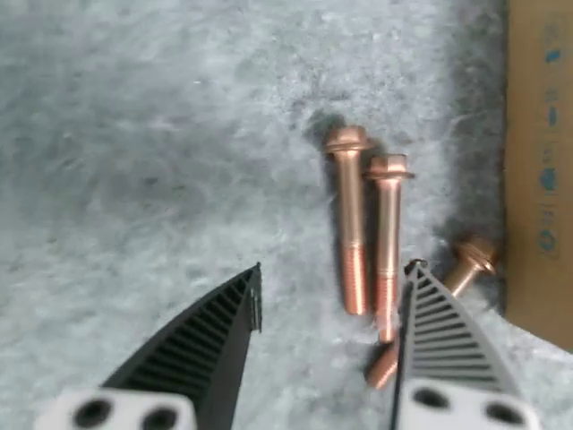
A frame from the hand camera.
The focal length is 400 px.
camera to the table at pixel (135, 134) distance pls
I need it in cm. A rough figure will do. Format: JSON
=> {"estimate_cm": 16}
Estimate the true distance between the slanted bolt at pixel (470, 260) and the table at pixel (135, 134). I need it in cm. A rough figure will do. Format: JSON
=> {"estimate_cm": 14}
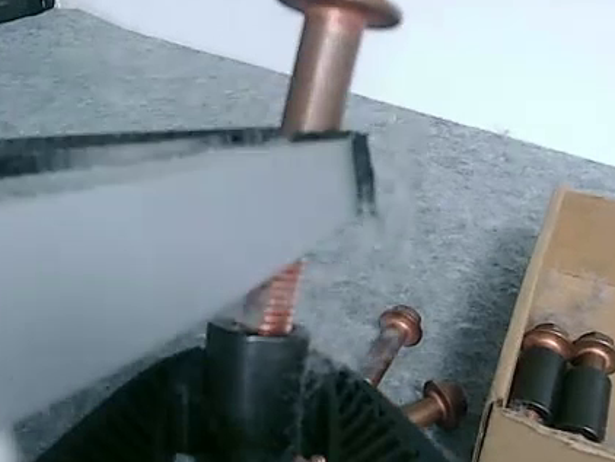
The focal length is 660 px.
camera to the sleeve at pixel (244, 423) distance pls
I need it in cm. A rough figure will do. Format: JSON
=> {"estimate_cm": 11}
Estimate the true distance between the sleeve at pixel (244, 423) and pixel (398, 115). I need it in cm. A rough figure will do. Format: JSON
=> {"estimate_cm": 44}
